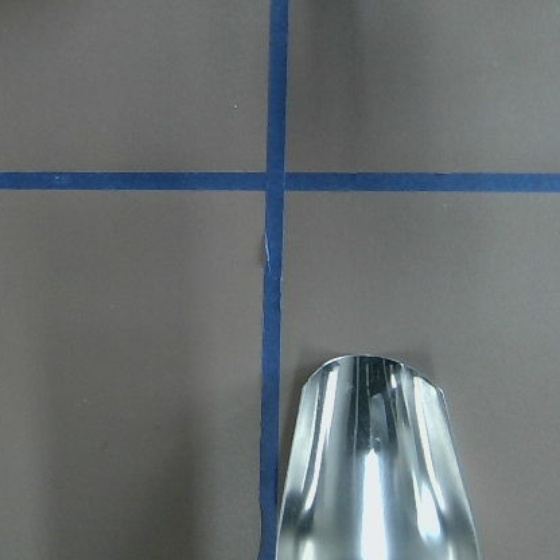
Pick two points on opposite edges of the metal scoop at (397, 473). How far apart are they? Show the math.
True size ≈ 8.7 cm
Edge pixels: (287, 473), (459, 473)
Size in pixels = 459 - 287 = 172 px
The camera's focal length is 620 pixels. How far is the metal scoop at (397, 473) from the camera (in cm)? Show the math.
Depth = focal length · true size / size in pixels = 620 · 8.7 / 172 = 31.4 cm
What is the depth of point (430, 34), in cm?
33.2
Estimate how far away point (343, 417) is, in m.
0.32
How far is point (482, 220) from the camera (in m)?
0.33
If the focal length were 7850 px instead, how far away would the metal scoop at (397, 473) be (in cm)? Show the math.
Depth = focal length · true size / size in pixels = 7850 · 8.7 / 172 = 397.1 cm
